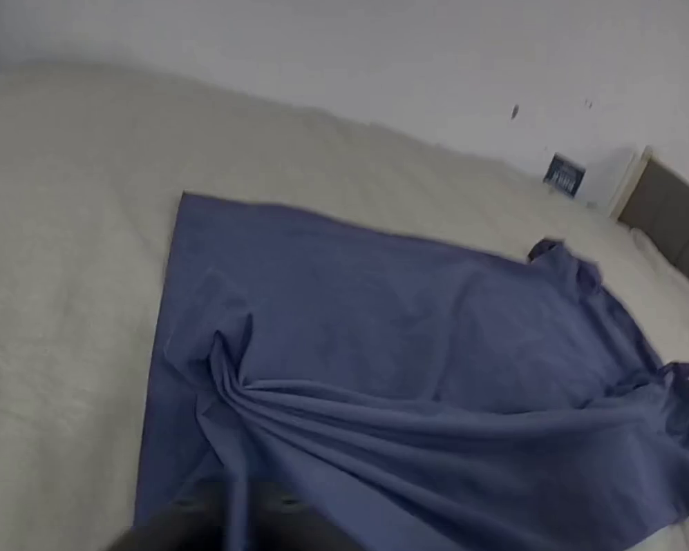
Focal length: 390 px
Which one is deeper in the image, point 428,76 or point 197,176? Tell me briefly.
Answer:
I think point 428,76.
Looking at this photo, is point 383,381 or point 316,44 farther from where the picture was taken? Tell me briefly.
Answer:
Point 316,44, it's more distant.
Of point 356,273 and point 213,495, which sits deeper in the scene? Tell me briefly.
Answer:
Point 356,273 sits farther back.
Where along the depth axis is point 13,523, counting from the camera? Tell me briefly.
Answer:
Somewhere near 10.0 cm.
